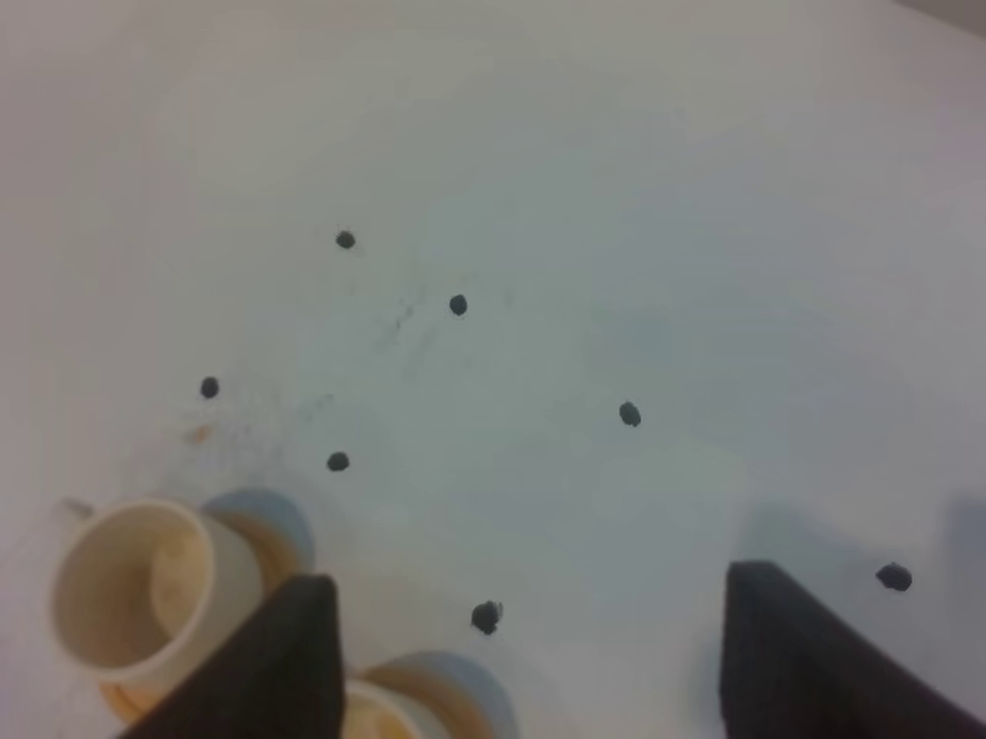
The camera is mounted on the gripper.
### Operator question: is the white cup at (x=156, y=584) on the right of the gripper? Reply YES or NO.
NO.

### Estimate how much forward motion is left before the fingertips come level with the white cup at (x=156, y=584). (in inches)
6.7 in.

